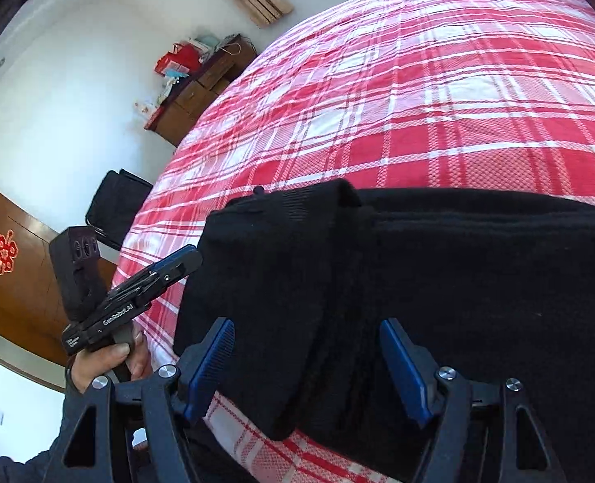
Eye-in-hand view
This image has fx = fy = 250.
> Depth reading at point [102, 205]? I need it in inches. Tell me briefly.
In this image, the depth of point [102, 205] is roughly 62.5 inches.
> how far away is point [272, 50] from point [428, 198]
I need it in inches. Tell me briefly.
The Euclidean distance from point [428, 198] to point [272, 50] measures 42.9 inches.
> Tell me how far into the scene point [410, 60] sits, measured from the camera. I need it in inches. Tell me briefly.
The camera sees point [410, 60] at a depth of 8.6 inches.
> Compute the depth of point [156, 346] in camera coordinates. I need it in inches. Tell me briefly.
The estimated depth of point [156, 346] from the camera is 11.6 inches.
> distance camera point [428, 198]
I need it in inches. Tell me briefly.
The camera is separated from point [428, 198] by 5.0 inches.
